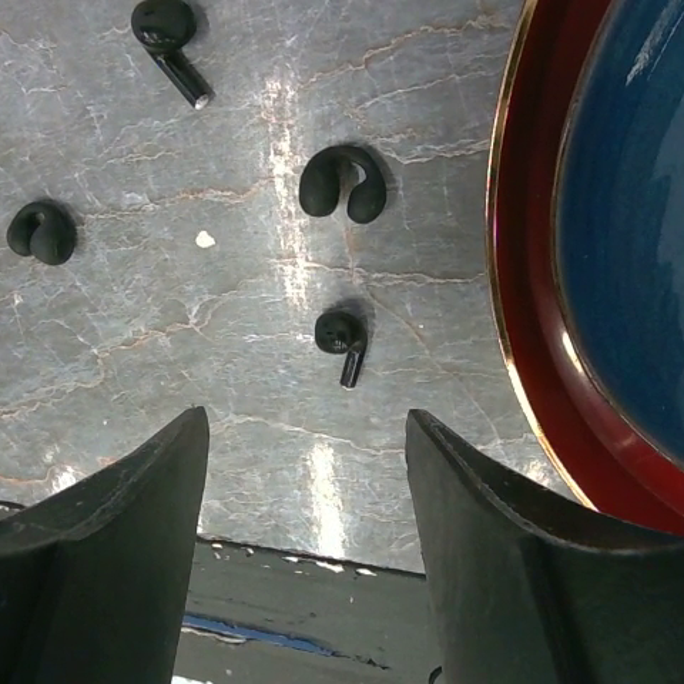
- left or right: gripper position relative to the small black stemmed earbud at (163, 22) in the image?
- Right
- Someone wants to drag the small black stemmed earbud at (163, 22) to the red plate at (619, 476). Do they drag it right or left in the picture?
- Right
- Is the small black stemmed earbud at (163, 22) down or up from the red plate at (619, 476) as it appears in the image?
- Up
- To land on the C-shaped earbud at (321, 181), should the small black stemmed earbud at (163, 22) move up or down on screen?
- Down
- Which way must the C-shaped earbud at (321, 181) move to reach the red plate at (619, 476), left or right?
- Right
